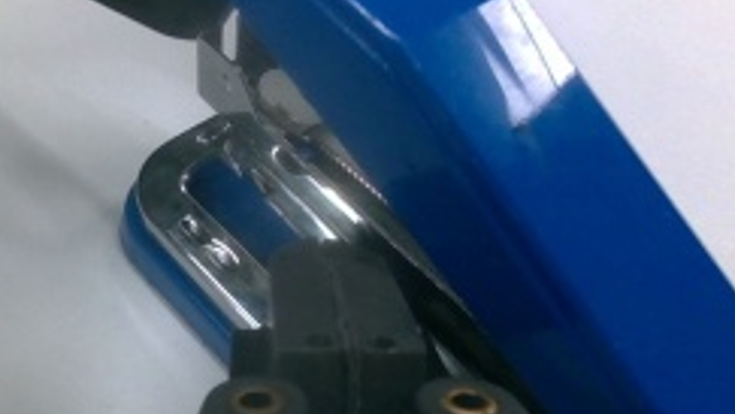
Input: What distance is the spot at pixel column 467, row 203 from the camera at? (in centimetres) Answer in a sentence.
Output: The range from the camera to the spot at pixel column 467, row 203 is 7.8 cm.
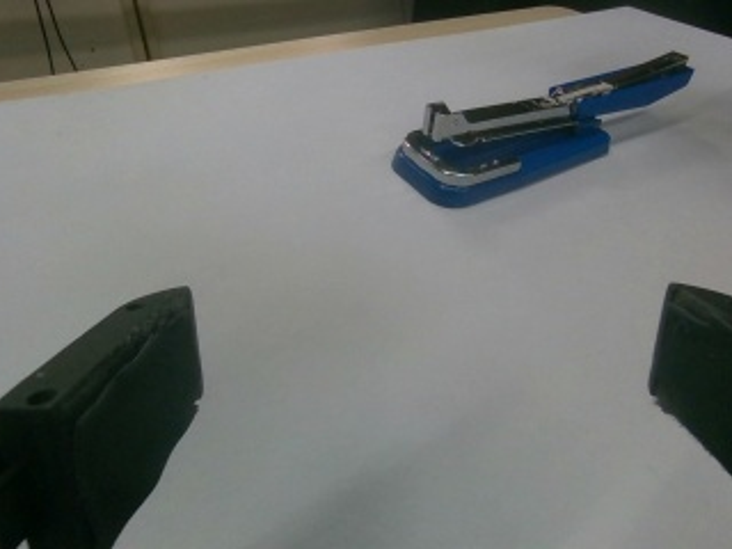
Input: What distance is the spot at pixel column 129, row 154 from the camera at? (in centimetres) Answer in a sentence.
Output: The range from the camera to the spot at pixel column 129, row 154 is 27.5 cm.
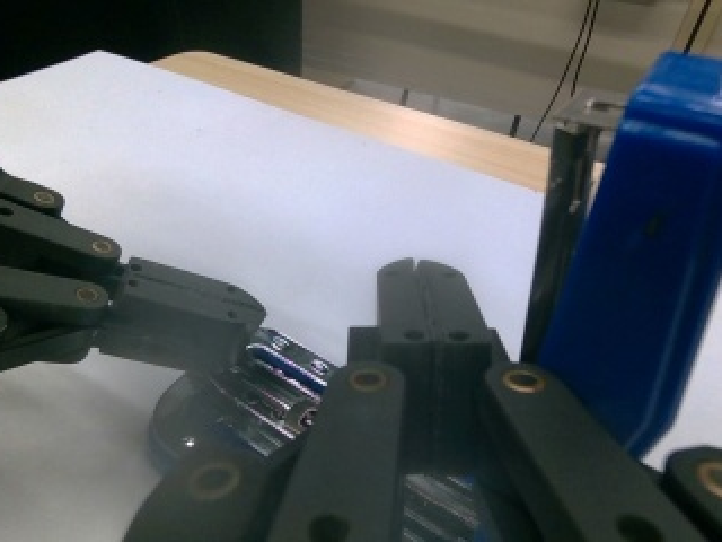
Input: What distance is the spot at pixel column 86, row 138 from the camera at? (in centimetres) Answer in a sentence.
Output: The range from the camera to the spot at pixel column 86, row 138 is 31.4 cm.
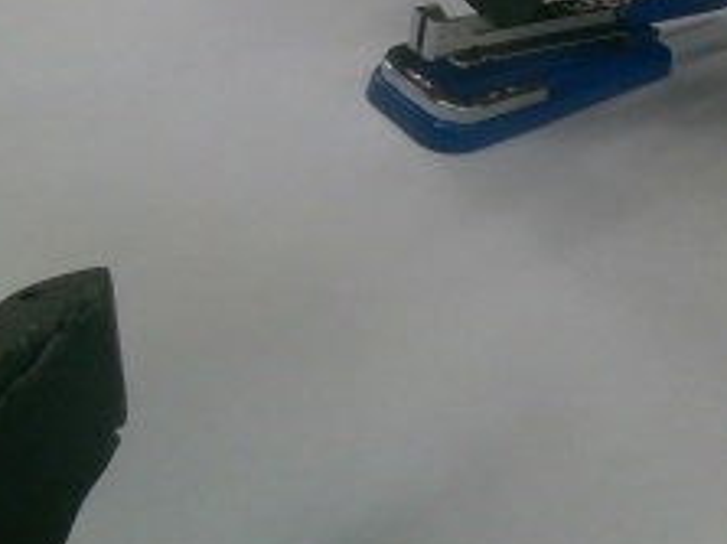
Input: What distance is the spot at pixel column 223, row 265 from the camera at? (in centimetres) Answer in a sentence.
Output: The range from the camera to the spot at pixel column 223, row 265 is 20.6 cm.
